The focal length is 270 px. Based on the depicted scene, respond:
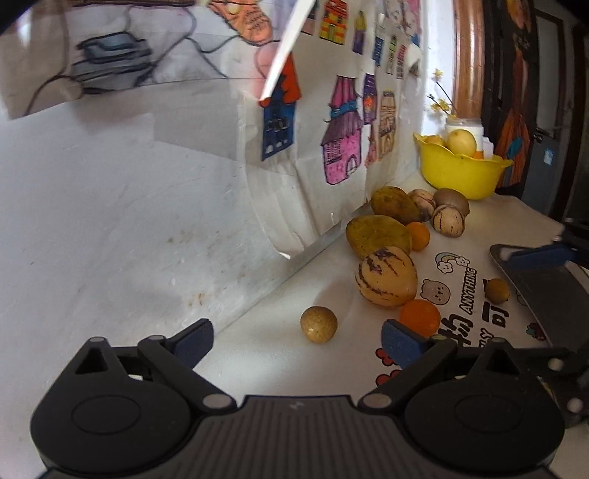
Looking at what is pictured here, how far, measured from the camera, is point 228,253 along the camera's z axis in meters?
0.188

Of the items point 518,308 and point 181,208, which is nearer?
point 181,208

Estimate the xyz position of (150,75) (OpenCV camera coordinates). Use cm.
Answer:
(-7.0, -8.6, 9.6)

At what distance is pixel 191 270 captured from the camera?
16.4 centimetres

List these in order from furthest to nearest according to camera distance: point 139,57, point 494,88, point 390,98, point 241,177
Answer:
point 494,88
point 390,98
point 241,177
point 139,57

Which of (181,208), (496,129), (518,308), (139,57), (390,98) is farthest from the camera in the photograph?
(496,129)

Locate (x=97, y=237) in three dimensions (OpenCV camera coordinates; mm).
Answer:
(-96, -8, 106)

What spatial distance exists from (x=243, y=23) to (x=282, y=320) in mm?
215

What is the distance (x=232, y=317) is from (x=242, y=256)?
0.050m

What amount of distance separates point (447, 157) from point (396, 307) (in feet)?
1.157

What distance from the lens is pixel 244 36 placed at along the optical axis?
125 millimetres

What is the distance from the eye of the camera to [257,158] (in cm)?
17.7

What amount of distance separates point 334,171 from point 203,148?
151 mm

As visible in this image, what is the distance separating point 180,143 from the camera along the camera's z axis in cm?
12.8

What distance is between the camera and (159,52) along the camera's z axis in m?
0.093

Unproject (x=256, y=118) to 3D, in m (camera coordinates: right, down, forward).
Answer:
(-0.026, -0.089, 0.162)

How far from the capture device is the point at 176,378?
70 mm

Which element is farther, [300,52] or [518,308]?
[518,308]

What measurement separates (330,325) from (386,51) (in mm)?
345

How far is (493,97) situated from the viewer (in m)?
0.589

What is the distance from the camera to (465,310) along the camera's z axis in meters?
0.221

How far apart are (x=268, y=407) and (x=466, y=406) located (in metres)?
0.047

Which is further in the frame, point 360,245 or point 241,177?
point 360,245
